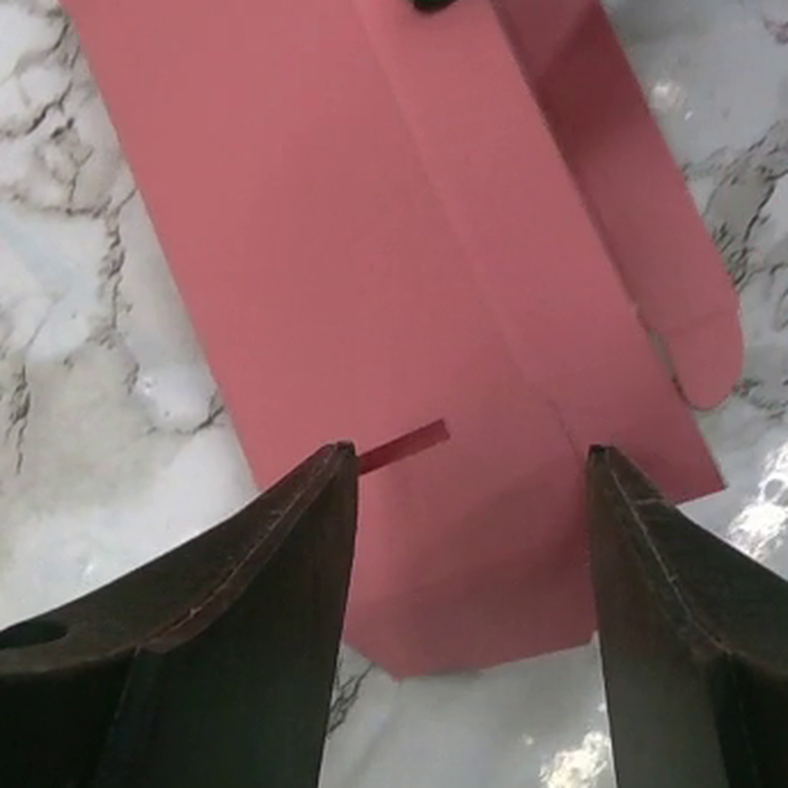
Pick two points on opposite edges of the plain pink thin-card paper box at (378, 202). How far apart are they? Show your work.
Real size ≈ 12.2 cm
Edges: (176, 285), (639, 96)
Size in the image = √((639 - 176)² + (285 - 96)²) = 500 px
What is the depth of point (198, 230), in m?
0.184
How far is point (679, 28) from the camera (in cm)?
24.2
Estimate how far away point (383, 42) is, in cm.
14.8
